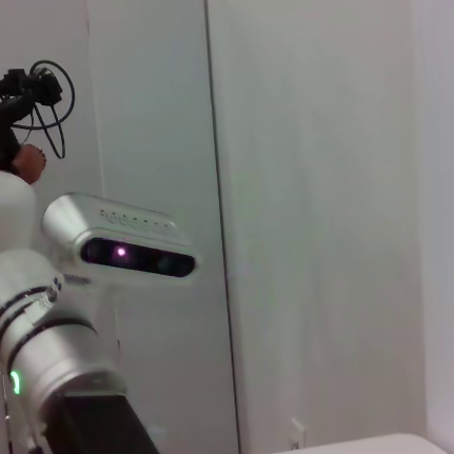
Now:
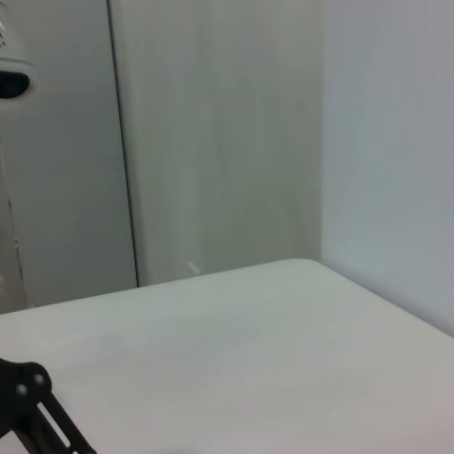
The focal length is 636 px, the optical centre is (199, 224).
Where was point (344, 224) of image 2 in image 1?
[449, 398]
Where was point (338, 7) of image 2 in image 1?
[430, 196]
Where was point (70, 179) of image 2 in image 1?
[175, 326]
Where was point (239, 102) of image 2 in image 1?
[340, 263]
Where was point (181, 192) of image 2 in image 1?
[283, 344]
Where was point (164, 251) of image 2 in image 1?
[266, 402]
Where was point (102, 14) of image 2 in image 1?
[211, 175]
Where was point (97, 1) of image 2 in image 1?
[207, 165]
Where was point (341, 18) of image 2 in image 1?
[434, 206]
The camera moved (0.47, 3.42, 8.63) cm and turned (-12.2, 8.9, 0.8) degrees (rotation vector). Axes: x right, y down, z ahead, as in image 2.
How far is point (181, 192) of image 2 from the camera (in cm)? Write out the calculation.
In image 1: (283, 344)
Lens distortion: small
Corrected for the turn = (283, 344) rotated by (12.2, -8.9, -0.8) degrees = (183, 206)
Shift in y = 206 - 192 = 14 px
Pixels from centre = 206 - 224 = -18 px
Depth = (focal length × move down - pixels from centre × move ahead) / shift = (636 × 3.42 - (-18) × 8.63) / 14 = (2175.12 - (-155.34)) / 14 = 2330.46 / 14 = 166.5 cm
